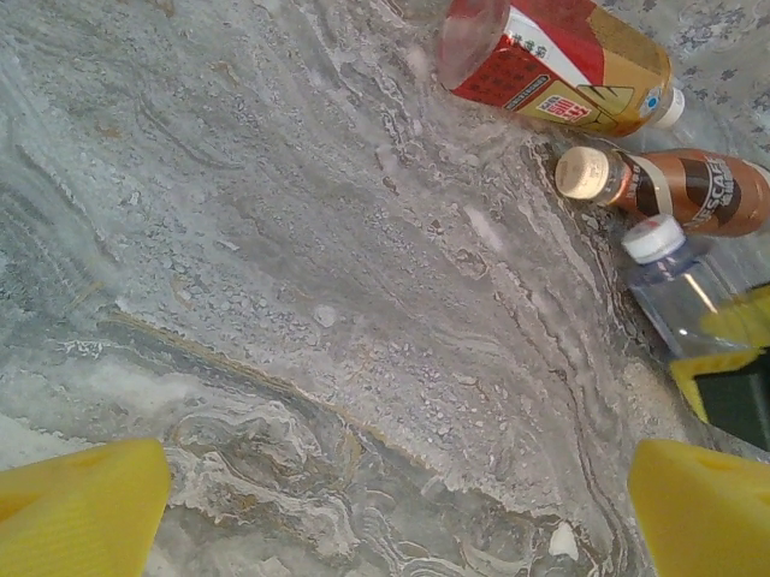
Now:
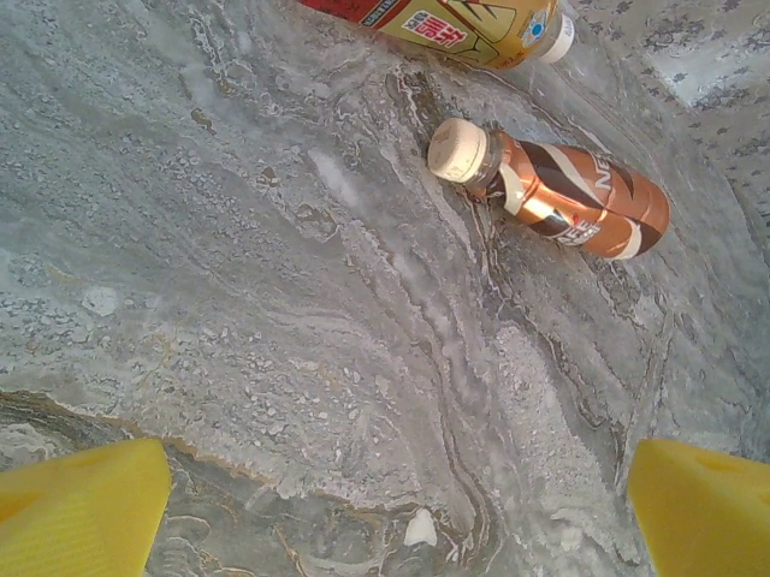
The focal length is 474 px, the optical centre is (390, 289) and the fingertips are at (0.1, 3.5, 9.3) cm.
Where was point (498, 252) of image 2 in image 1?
[621, 294]
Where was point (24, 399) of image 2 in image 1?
[278, 383]
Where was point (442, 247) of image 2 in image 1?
[571, 287]
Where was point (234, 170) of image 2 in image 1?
[411, 221]
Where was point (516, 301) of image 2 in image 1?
[641, 340]
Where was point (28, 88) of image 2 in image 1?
[286, 166]
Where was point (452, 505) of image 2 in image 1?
[591, 524]
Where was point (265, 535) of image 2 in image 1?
[436, 519]
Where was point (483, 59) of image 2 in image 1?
[603, 129]
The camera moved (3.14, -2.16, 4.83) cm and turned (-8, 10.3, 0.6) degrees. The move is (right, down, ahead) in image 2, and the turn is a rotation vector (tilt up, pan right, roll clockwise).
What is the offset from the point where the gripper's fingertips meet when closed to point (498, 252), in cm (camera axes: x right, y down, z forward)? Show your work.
In image 1: (621, 294)
Lens distortion: small, but the shift is too small to rely on once the turn is undone
Estimated depth ≈ 29.7 cm
Right of the camera = (x - centre x) * depth / focal length = (498 - 390) * 29.7 / 474 = 6.8 cm
Down from the camera = (y - centre y) * depth / focal length = (252 - 289) * 29.7 / 474 = -2.3 cm
Offset = (right, down, depth) - fingertips = (6.8, -2.3, 29.7) - (0.1, 3.5, 9.3) = (6.7, -5.8, 20.4) cm
Would closing now pinch that exact spot? no
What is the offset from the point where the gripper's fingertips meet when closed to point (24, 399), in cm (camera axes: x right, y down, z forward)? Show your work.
In image 1: (278, 383)
Lens distortion: small
Without the rotation = (278, 383) rotated by (8, -10.3, -0.6) degrees = (187, 321)
Disparity in x = 187 - 24 = 163 px
Pixels from centre = 187 - 390 = -203 px
Depth = (focal length * move right - pixels from centre * move ahead) / disparity = (474 * 3.14 - (-203) * 4.83) / 163 = (1488.36 - (-980.49)) / 163 = 2468.85 / 163 = 15.1 cm
Right of the camera ≈ -11.8 cm
Down from the camera ≈ 3.6 cm
Offset = (right, down, depth) - fingertips = (-11.8, 3.6, 15.1) - (0.1, 3.5, 9.3) = (-11.9, 0.1, 5.8) cm
Would closing now pinch that exact spot? no
